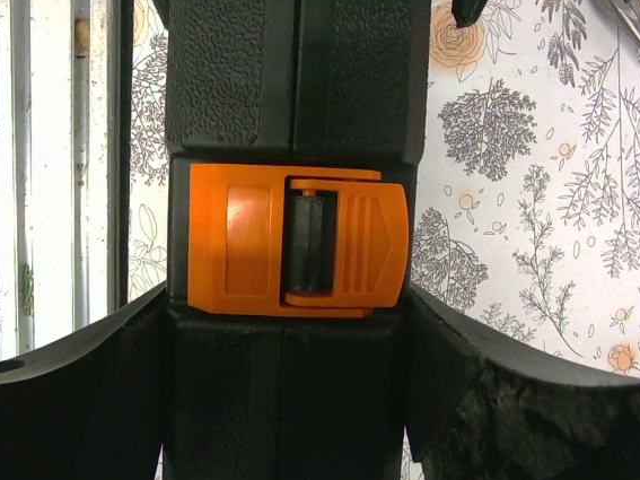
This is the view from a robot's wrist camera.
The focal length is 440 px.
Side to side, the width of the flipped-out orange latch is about 3.6cm.
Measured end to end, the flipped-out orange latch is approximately 5.3cm.
